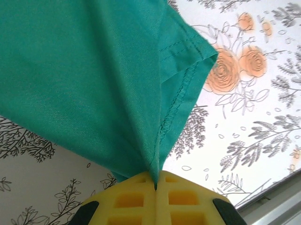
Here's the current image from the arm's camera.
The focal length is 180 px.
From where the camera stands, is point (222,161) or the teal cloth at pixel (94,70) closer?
teal cloth at pixel (94,70)

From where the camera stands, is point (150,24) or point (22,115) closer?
point (22,115)

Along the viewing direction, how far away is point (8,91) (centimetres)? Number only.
9.1

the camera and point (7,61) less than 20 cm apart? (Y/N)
Y

